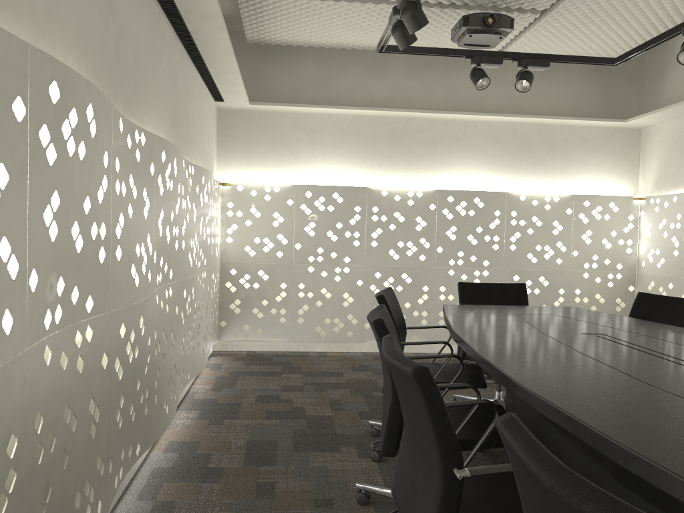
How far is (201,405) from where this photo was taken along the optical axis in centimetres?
344

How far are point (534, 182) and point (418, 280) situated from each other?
136 centimetres

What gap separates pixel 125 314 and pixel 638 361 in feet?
5.44

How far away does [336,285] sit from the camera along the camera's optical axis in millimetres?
4935

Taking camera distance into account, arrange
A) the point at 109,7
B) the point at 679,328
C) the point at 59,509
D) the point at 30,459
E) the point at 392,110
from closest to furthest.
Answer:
the point at 30,459
the point at 59,509
the point at 109,7
the point at 679,328
the point at 392,110

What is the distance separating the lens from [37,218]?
1312mm

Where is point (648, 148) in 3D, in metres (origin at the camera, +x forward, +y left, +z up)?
(5.14, -2.66, 0.94)

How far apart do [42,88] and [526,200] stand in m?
4.36

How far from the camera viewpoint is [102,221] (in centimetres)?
177

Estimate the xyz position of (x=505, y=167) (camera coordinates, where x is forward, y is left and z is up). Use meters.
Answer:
(5.15, -1.43, 0.78)

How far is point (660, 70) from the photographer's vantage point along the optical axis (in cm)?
500

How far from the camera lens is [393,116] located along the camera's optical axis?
198 inches

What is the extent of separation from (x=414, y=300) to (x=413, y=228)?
61 cm

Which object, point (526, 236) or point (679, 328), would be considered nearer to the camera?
point (679, 328)

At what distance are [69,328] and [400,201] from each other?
3.65 meters

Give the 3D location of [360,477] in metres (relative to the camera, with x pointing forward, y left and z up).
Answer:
(2.49, -0.08, -0.93)

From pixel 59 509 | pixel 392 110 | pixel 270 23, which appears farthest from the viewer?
pixel 392 110

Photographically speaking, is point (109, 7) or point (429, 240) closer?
point (109, 7)

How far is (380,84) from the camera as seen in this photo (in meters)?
5.02

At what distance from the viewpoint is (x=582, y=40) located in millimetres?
4392

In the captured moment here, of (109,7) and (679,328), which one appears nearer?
(109,7)

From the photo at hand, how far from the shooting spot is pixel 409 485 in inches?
55.7

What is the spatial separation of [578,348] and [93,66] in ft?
6.00
